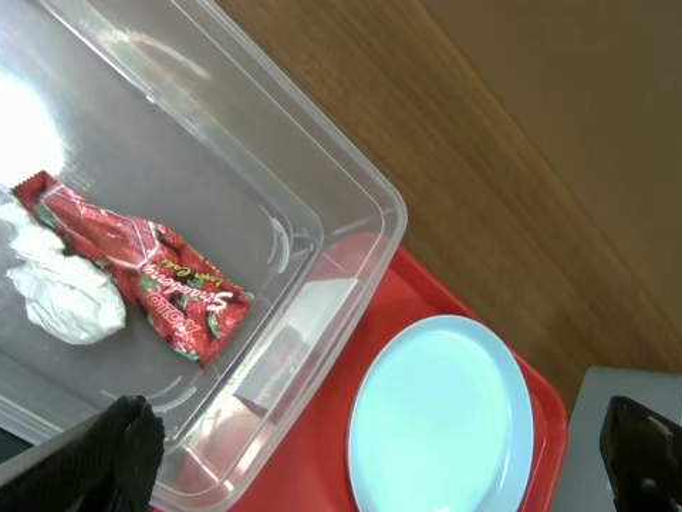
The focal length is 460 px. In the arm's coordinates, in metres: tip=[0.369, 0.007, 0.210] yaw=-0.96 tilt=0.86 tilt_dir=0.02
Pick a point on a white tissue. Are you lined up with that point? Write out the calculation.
White tissue: pixel (76, 306)
Going straight down, the gripper lands at: (180, 383)
Gap right in the picture ≈ -0.058 m
Gap up in the picture ≈ 0.039 m
Picture right, in the arm's axes = (cos(yaw), sin(yaw)) = (cos(-0.96), sin(-0.96)) = (0.574, -0.819)
Picture up, in the arm's axes = (-sin(yaw), cos(yaw)) = (0.819, 0.574)
Move = gap right × picture right + gap up × picture up = -0.058 × (0.574, -0.819) + 0.039 × (0.819, 0.574) = (-0.001, 0.070) m
Goal = tip + move = (0.369, 0.007) + (-0.001, 0.070) = (0.368, 0.077) m
Length of the move = √((-0.001)² + 0.070²) = 0.070 m
Lined up (within 0.02 m)? 0.070 ≥ 0.02, so no
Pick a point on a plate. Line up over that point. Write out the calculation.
Plate: pixel (439, 448)
Going straight down, the gripper lands at: (180, 383)
Gap right in the picture ≈ 0.200 m
Gap up in the picture ≈ -0.054 m
Picture right, in the arm's axes = (cos(yaw), sin(yaw)) = (cos(-0.96), sin(-0.96)) = (0.574, -0.819)
Picture up, in the arm's axes = (-sin(yaw), cos(yaw)) = (0.819, 0.574)
Move = gap right × picture right + gap up × picture up = 0.200 × (0.574, -0.819) + (-0.054) × (0.819, 0.574) = (0.071, -0.195) m
Goal = tip + move = (0.369, 0.007) + (0.071, -0.195) = (0.440, -0.188) m
Length of the move = √(0.071² + (-0.195)²) = 0.208 m
Lined up already (within 0.02 m)? 0.208 ≥ 0.02, so no
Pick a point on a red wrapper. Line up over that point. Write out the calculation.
Red wrapper: pixel (192, 305)
Going straight down, the gripper lands at: (180, 383)
Gap right in the picture ≈ 0.000 m
Gap up in the picture ≈ 0.045 m
Picture right, in the arm's axes = (cos(yaw), sin(yaw)) = (cos(-0.96), sin(-0.96)) = (0.574, -0.819)
Picture up, in the arm's axes = (-sin(yaw), cos(yaw)) = (0.819, 0.574)
Move = gap right × picture right + gap up × picture up = 0.000 × (0.574, -0.819) + 0.045 × (0.819, 0.574) = (0.037, 0.026) m
Goal = tip + move = (0.369, 0.007) + (0.037, 0.026) = (0.406, 0.033) m
Length of the move = √(0.037² + 0.026²) = 0.045 m
Lined up already (within 0.02 m)? 0.045 ≥ 0.02, so no
